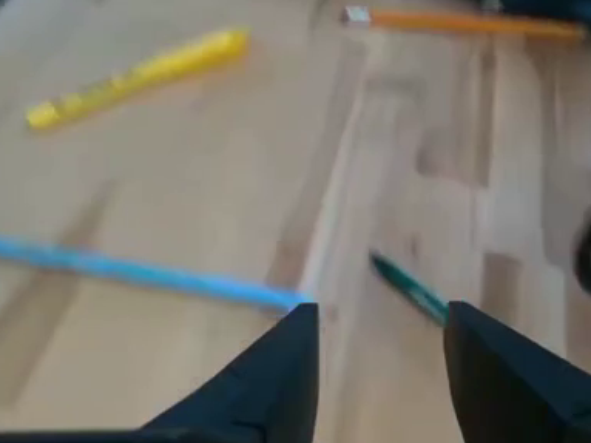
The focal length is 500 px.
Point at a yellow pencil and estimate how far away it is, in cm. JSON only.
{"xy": [213, 50], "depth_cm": 29.8}
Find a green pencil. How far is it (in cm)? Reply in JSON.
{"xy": [395, 275], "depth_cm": 24.5}
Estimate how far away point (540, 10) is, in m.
0.359
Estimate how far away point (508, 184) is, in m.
0.287
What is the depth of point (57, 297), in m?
0.218
